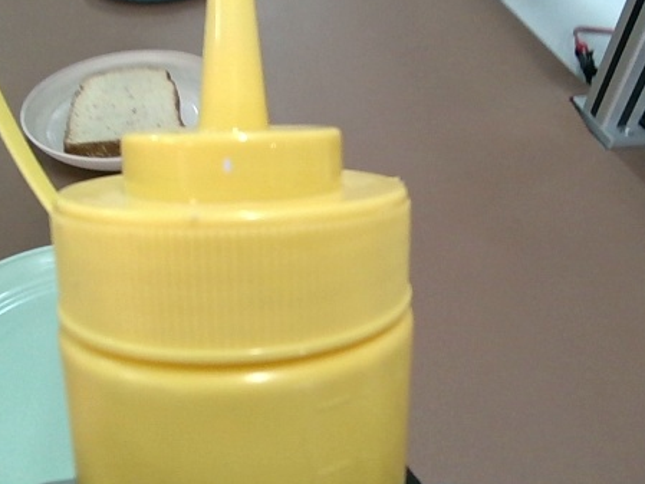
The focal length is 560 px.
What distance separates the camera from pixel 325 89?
1.932ft

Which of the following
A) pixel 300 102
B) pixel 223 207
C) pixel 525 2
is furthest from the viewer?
pixel 525 2

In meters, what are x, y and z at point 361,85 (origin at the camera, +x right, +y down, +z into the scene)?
(0.041, -0.167, 0.598)

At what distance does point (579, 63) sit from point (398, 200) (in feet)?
2.011

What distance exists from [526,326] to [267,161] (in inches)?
13.22

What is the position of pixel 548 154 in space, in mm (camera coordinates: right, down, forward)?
(206, -80, 516)

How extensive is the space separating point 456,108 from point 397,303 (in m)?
0.500

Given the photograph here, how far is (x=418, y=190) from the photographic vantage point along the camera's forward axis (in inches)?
18.56

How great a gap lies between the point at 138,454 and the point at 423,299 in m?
0.324

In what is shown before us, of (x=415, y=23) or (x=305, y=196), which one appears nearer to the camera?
(x=305, y=196)

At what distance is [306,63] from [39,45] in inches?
12.71

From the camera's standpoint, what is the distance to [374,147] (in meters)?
0.516

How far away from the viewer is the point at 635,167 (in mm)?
505

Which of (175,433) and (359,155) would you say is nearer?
(175,433)

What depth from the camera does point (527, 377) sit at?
0.343 m

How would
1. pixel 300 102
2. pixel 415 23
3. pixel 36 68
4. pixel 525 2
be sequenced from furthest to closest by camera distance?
pixel 525 2, pixel 415 23, pixel 36 68, pixel 300 102

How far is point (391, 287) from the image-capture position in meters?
0.102

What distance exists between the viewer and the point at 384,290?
8.9cm

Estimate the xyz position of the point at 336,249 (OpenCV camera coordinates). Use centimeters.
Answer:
(0.2, 0.1, 7.4)

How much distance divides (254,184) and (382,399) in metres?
0.043

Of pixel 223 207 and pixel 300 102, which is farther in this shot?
pixel 300 102

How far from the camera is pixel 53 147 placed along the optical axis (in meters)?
0.477

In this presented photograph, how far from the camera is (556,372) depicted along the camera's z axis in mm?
345
